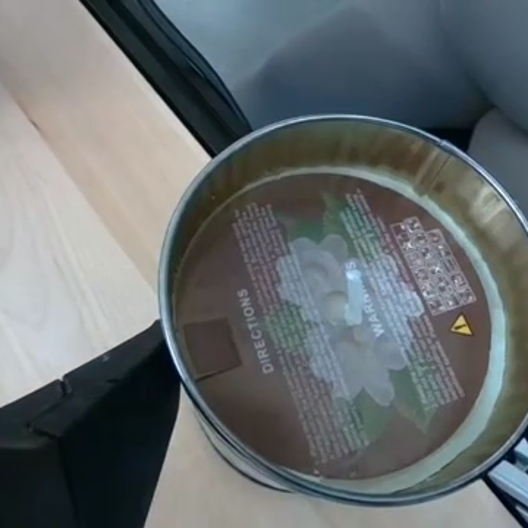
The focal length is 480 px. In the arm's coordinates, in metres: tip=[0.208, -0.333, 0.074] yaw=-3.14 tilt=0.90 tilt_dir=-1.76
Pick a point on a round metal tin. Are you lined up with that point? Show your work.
Round metal tin: at (358, 307)
Where the gripper would land if lowered vertically: (345, 351)
Gap right in the image ≈ -0.002 m
Gap up in the image ≈ 0.004 m
Image right, in the arm's axes = (cos(yaw), sin(yaw)) = (cos(-3.14), sin(-3.14)) = (-1.000, -0.002)
Image up, in the arm's axes = (-sin(yaw), cos(yaw)) = (0.002, -1.000)
Move = gap right · image right + gap up · image up = -0.002 · (-1.000, -0.002) + 0.004 · (0.002, -1.000) = (0.002, -0.004) m
Goal = tip + move = (0.208, -0.333) + (0.002, -0.004) = (0.210, -0.337) m
Length of the move = √(0.002² + (-0.004)²) = 0.004 m
Lined up (within 0.02 m)? 0.004 < 0.02, so yes
